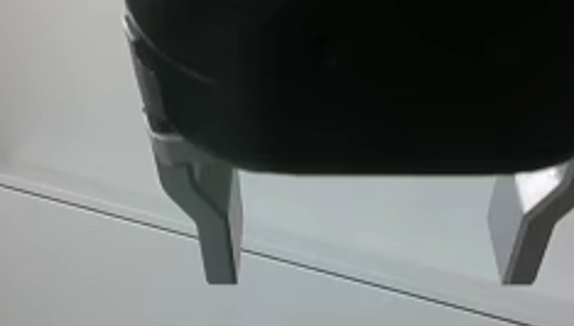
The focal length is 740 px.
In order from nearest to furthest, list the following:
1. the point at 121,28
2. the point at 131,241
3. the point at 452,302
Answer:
the point at 452,302
the point at 131,241
the point at 121,28

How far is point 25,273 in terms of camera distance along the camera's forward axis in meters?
1.35

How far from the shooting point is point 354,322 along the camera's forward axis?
1.16m

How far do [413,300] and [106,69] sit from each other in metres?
0.82

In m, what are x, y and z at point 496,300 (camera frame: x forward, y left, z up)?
(1.136, -0.327, -0.213)

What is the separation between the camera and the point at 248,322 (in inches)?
47.89

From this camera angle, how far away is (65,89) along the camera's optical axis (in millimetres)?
1607

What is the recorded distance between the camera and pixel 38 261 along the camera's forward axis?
1341 mm

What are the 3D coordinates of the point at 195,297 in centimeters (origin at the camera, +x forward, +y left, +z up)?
(124.6, 15.5, -22.7)

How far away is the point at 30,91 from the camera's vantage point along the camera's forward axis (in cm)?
163.2

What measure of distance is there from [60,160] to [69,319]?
1.355 feet

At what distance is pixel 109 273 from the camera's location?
1.30 m

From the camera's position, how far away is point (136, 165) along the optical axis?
5.061 feet

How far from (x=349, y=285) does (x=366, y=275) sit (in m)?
0.03

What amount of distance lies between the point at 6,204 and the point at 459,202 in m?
0.82

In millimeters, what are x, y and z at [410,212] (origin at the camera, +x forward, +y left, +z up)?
(1362, -228, -90)

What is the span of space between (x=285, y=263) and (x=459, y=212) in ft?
1.14

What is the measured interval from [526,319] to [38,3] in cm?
118.3

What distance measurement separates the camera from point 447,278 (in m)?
1.25

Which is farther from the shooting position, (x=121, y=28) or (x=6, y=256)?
(x=121, y=28)

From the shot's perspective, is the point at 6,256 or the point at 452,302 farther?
the point at 6,256

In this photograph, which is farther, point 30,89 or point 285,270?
point 30,89

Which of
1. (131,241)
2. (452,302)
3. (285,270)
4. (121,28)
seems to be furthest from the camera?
(121,28)
